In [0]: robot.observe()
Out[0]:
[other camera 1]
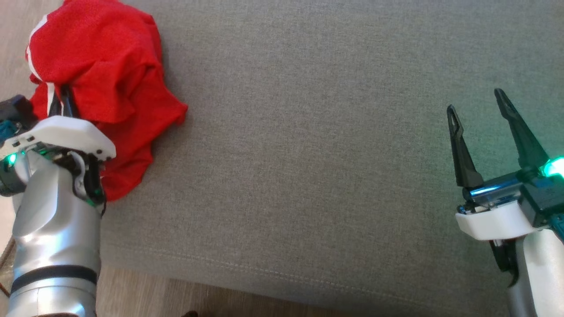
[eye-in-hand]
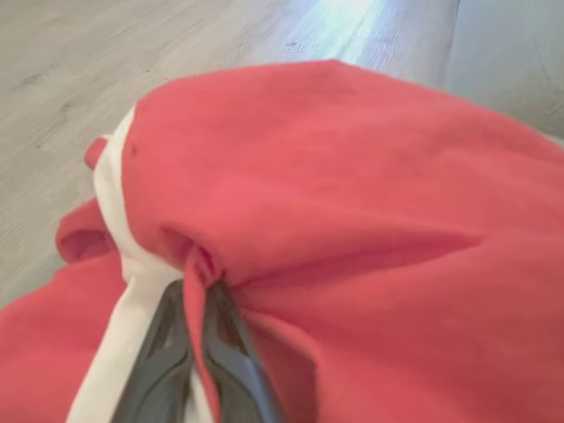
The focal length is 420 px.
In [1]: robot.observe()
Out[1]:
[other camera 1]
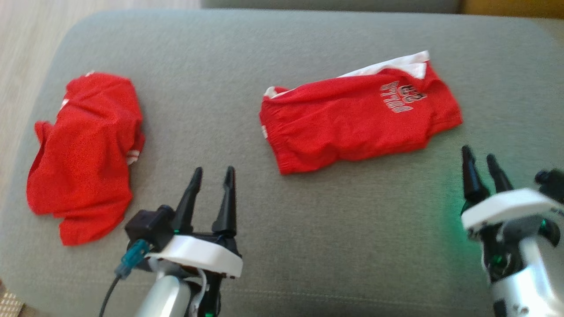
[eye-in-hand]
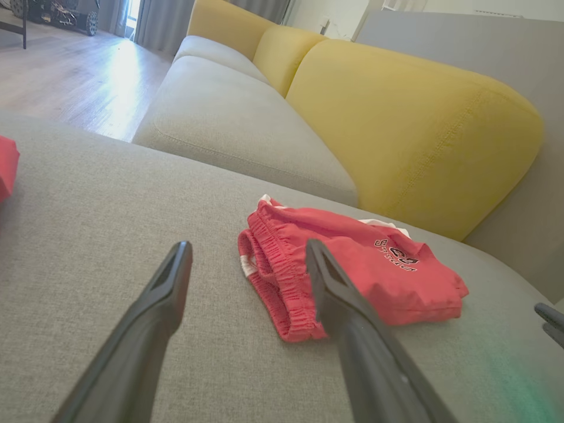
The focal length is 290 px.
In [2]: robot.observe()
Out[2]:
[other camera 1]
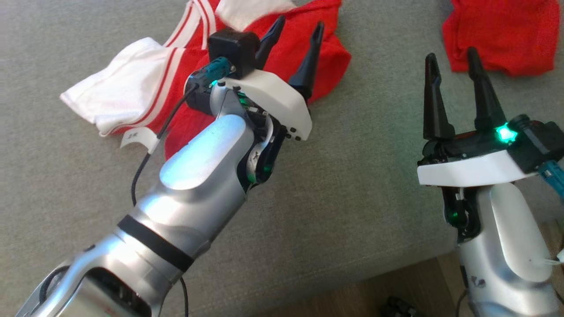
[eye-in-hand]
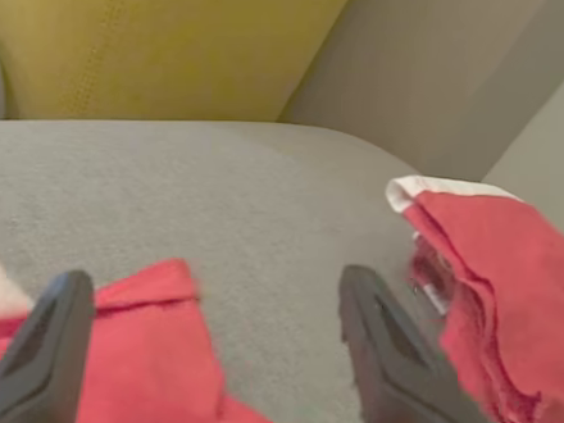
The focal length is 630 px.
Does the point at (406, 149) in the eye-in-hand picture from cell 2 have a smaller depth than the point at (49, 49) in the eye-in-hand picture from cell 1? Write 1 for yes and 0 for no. 1
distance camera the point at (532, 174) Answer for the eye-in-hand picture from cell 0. about 12.8 cm
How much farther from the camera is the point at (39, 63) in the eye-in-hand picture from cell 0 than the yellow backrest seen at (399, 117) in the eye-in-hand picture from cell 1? 27.9 cm
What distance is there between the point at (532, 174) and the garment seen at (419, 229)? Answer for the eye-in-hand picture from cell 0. about 5.3 cm
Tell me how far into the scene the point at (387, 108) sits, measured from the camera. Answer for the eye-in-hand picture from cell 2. about 67.7 cm
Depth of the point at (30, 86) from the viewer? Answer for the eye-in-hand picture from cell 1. about 119.2 cm
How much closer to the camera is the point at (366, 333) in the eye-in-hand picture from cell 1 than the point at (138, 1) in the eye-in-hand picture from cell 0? 135.6 cm
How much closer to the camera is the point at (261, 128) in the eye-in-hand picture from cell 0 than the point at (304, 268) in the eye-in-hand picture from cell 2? 23.2 cm
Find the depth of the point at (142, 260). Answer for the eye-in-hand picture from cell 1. about 22.1 cm
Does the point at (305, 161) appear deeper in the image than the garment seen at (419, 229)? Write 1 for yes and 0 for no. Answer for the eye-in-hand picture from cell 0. 1
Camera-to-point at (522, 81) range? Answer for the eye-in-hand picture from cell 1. about 85.4 cm
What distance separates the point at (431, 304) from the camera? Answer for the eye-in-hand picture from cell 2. about 38.1 cm
